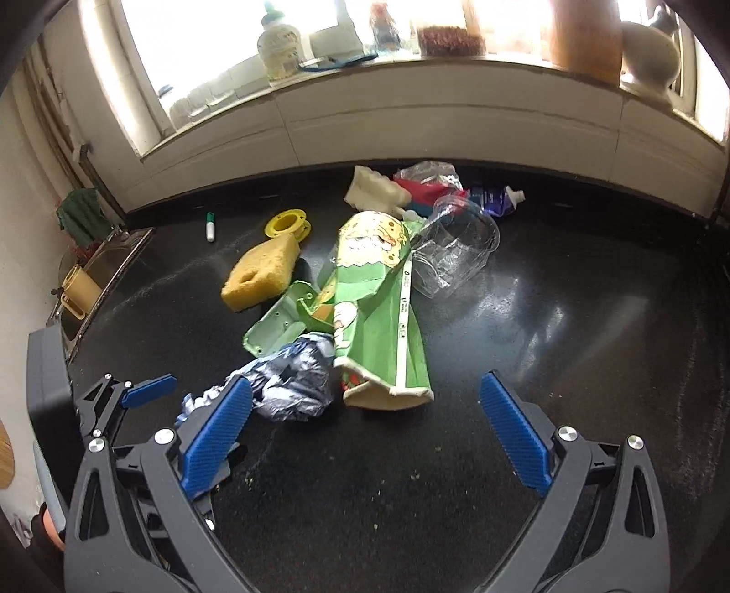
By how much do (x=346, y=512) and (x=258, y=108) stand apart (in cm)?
47.6

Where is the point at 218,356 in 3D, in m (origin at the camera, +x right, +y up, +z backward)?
(-0.151, -0.058, -0.254)

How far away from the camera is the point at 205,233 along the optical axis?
423 mm

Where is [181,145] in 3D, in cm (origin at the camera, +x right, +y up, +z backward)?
(-35.9, 29.9, -39.7)

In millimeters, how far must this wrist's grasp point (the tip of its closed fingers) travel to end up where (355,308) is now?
40

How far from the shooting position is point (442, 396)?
0.619 ft

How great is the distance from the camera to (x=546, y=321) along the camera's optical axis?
0.202 m

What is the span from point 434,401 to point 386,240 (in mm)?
119

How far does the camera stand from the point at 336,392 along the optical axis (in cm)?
20.7

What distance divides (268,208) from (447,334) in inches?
13.42

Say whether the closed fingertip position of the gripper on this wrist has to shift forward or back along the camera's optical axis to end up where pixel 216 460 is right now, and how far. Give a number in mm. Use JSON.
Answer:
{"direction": "back", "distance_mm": 55}

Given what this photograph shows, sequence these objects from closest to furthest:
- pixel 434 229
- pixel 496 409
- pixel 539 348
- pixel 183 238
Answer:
pixel 496 409 < pixel 539 348 < pixel 434 229 < pixel 183 238

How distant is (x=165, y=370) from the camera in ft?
0.843

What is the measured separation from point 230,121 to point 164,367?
373 mm

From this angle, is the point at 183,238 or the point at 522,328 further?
the point at 183,238

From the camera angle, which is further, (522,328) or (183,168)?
(183,168)

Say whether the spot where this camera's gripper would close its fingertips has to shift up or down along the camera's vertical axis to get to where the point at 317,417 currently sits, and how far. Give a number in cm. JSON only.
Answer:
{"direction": "down", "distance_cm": 5.4}

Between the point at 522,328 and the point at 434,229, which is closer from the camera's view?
the point at 522,328

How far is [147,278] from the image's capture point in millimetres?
395

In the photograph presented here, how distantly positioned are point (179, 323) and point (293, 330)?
0.176 meters

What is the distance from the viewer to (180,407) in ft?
0.734

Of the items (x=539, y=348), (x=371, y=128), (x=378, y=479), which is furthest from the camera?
(x=371, y=128)

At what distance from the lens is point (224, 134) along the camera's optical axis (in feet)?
1.198

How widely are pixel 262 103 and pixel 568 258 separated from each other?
43.6cm

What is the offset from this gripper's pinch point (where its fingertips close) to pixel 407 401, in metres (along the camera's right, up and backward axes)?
(0.024, -0.025, -0.032)

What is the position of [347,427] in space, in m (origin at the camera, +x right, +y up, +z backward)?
(-0.014, -0.093, -0.190)

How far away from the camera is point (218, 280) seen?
1.080 feet
